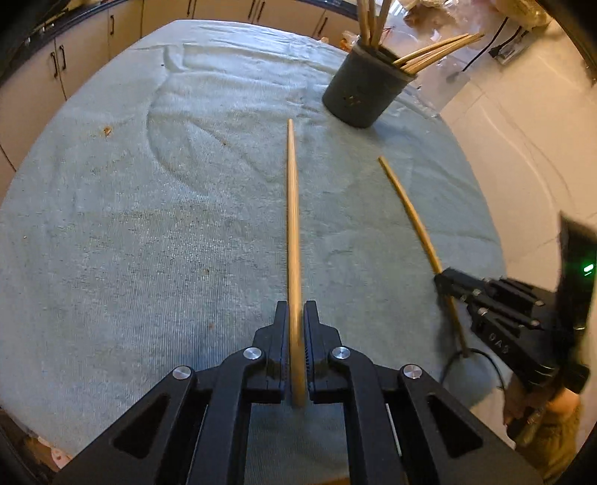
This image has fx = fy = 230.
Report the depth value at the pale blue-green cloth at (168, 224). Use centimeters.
roughly 13.1 centimeters
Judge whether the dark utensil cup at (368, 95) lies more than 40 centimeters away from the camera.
no
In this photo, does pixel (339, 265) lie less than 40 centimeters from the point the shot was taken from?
yes
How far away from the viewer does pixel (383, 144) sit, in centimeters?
roughly 25.4 centimeters
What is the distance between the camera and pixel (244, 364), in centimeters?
roughly 7.1 centimeters
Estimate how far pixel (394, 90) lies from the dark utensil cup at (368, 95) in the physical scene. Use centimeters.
roughly 3.2 centimeters
